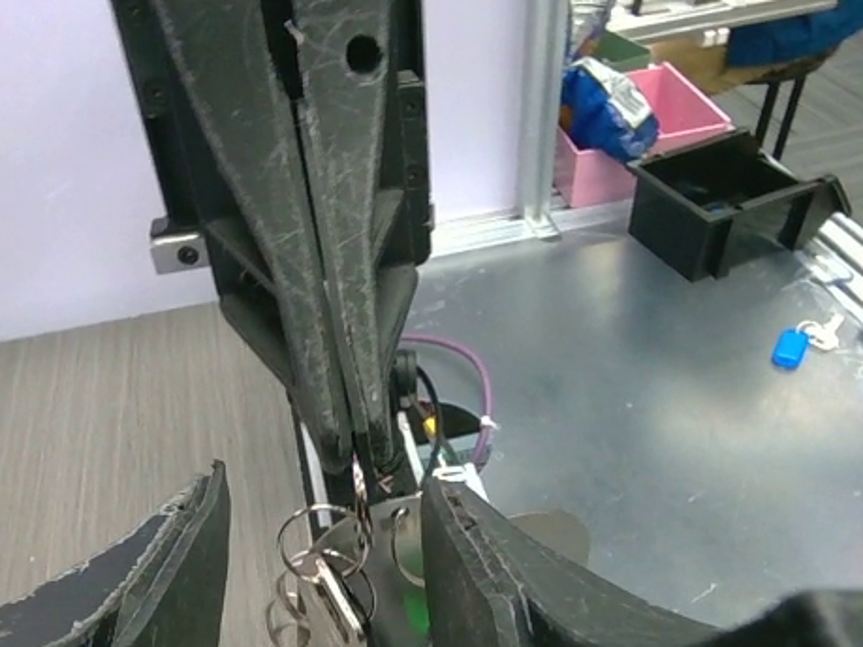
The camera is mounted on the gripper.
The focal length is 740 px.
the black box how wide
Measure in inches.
6.5
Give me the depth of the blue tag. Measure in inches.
24.6
